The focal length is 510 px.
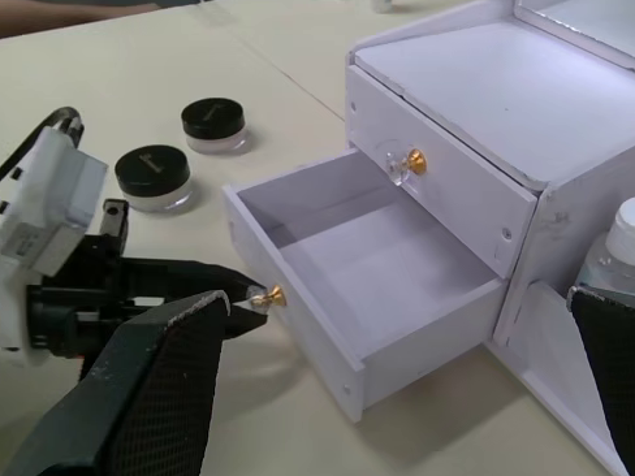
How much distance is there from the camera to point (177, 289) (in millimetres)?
271

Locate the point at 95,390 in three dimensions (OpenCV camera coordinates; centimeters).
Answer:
(-2.8, 1.9, 6.4)

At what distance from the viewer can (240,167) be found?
17.59 inches

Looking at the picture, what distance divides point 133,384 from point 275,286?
21.8 centimetres

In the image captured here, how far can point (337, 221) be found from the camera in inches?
13.99

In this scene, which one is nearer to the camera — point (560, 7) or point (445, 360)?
point (445, 360)

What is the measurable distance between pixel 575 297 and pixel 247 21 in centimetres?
68.1

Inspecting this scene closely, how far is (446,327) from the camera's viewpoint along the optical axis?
0.24 metres

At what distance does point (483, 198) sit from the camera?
23.4 cm

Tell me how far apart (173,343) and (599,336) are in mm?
74

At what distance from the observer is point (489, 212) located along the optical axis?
0.23m

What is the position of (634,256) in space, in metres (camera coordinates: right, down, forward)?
(0.128, 0.007, 0.196)

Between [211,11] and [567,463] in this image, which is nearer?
[567,463]

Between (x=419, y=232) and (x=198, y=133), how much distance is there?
0.22 meters

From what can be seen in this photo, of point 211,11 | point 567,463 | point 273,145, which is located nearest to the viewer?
point 567,463

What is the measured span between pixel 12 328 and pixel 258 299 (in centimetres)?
11.2

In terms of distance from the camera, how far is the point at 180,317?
8.0 cm

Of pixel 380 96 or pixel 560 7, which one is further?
pixel 560 7

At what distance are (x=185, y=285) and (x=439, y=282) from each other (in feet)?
0.49

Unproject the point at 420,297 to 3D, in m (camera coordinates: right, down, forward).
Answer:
(0.062, 0.036, 0.306)

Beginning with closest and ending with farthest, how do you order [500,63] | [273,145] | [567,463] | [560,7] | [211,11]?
[567,463], [500,63], [560,7], [273,145], [211,11]

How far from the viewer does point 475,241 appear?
0.25 metres

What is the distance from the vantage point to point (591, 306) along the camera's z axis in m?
0.09
